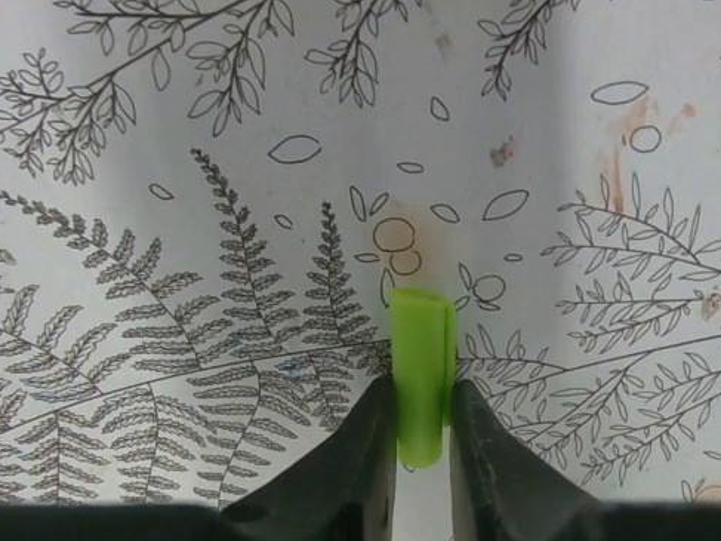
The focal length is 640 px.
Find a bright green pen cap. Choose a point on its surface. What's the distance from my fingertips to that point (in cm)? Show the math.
Where the fingertips would meet: at (423, 393), depth ≈ 14.9 cm
Bright green pen cap: at (422, 313), depth ≈ 13.8 cm
Forward = object depth - fingertip depth = 13.8 - 14.9 = -1.1 cm
Right of the fingertips ≈ 0.0 cm
Down from the fingertips ≈ -1.8 cm
Straight-line distance = √(forward² + right² + down²) = √((-1.1)² + 0.0² + (-1.8)²) = 2.1 cm
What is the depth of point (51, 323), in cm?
14.2
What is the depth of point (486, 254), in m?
0.140
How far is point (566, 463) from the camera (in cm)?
16.1
